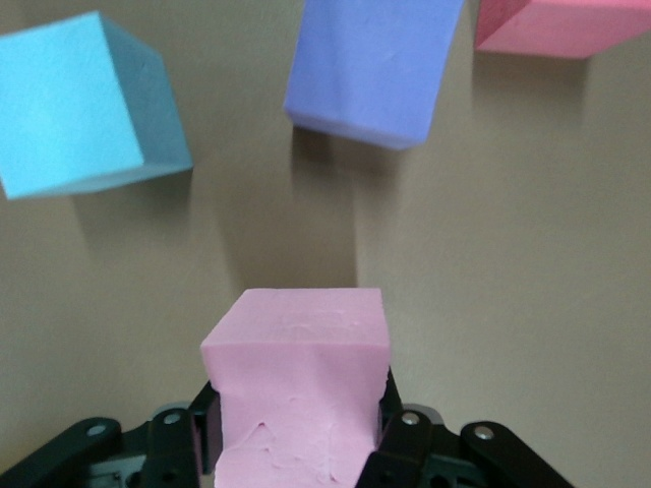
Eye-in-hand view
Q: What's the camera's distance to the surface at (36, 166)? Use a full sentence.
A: The surface at (36, 166) sits 15.9 cm from the camera.
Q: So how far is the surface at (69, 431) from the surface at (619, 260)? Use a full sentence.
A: The segment joining the surface at (69, 431) and the surface at (619, 260) has a length of 27.4 cm.
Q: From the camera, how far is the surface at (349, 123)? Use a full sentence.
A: From where the picture was taken, the surface at (349, 123) is about 15.7 cm away.
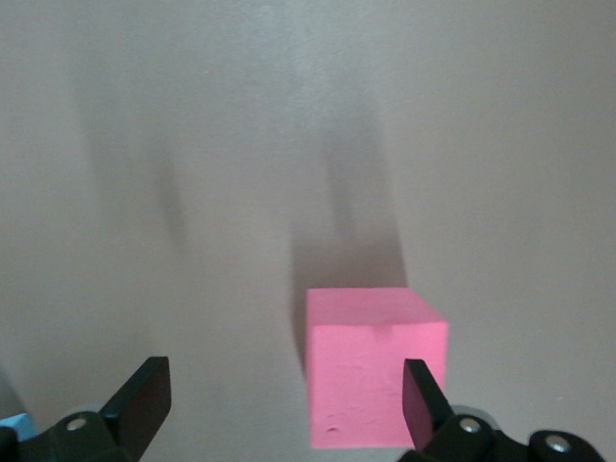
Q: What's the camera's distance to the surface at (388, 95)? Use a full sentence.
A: The surface at (388, 95) sits 22.0 cm from the camera.
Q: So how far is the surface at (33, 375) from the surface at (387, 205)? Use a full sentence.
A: The segment joining the surface at (33, 375) and the surface at (387, 205) has a length of 22.9 cm.
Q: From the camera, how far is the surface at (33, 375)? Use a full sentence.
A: From where the picture was taken, the surface at (33, 375) is about 23.2 cm away.
